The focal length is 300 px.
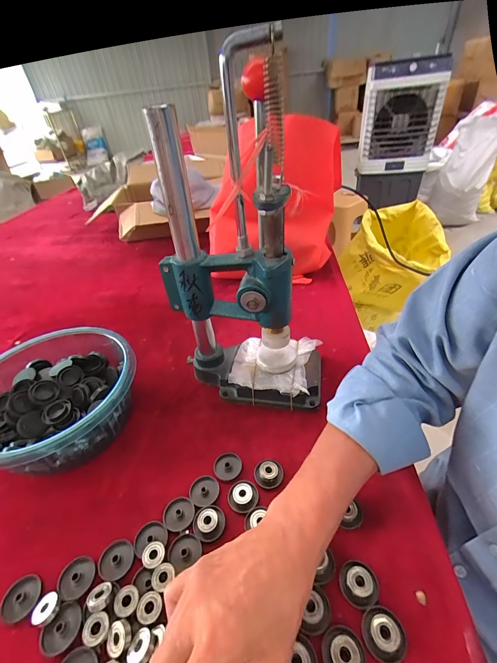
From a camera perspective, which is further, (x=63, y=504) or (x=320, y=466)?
(x=63, y=504)

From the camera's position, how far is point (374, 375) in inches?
12.71

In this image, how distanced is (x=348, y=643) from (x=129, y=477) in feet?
0.863

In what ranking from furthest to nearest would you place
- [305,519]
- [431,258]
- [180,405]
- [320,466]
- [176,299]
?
[431,258]
[180,405]
[176,299]
[320,466]
[305,519]

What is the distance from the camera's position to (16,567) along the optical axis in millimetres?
299

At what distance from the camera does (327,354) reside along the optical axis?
508 millimetres

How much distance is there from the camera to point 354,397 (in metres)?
0.306

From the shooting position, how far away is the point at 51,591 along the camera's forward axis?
0.920 feet

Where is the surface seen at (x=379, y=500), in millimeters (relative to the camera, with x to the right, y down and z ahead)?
(142, 184, 325)

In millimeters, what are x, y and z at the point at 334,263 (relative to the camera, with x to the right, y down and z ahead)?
(209, -165, 722)

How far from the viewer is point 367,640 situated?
0.795ft

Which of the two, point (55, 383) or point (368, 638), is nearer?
point (368, 638)

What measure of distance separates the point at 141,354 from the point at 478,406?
0.486 metres

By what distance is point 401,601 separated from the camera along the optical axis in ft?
0.858

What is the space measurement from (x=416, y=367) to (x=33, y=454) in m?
0.405

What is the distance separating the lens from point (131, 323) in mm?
624

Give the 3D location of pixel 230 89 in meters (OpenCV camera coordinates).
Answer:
(-0.016, -0.204, 0.252)

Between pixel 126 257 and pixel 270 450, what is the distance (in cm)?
72.5

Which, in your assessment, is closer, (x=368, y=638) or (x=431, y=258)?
(x=368, y=638)

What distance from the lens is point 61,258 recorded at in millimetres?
919

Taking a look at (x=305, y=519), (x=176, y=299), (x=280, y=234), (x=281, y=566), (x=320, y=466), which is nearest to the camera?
(x=281, y=566)

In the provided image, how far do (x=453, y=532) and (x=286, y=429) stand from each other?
0.210m

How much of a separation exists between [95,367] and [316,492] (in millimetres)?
358
